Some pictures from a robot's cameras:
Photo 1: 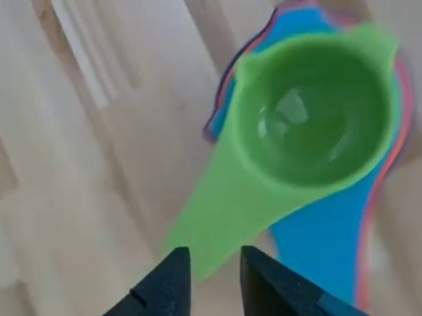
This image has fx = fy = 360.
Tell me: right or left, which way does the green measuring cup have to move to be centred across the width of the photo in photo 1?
left
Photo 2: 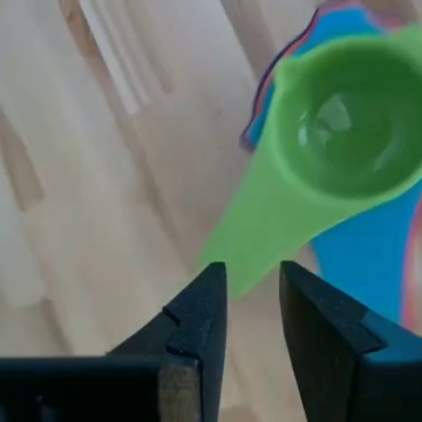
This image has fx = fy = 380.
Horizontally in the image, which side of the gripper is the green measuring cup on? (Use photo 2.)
right
